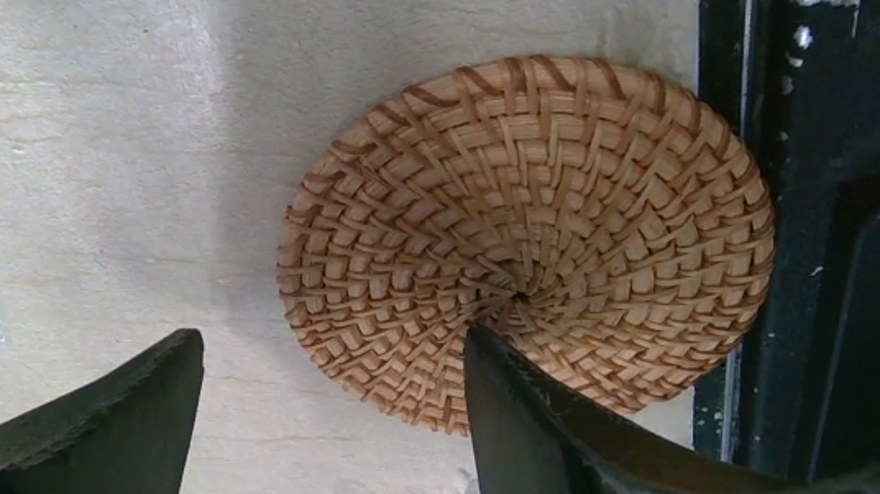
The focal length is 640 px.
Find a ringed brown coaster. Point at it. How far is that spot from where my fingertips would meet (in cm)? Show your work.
Where the fingertips would meet: at (332, 344), depth ≈ 14.8 cm
Ringed brown coaster: at (565, 205), depth ≈ 12.8 cm
Forward = object depth − fingertip depth = 12.8 − 14.8 = -2.0 cm
Right of the fingertips ≈ 4.8 cm
Down from the fingertips ≈ -3.1 cm
Straight-line distance = √(forward² + right² + down²) = √((-2.0)² + 4.8² + (-3.1)²) = 6.1 cm
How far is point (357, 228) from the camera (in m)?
0.134
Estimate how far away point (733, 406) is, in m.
0.173
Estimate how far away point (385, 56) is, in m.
0.118
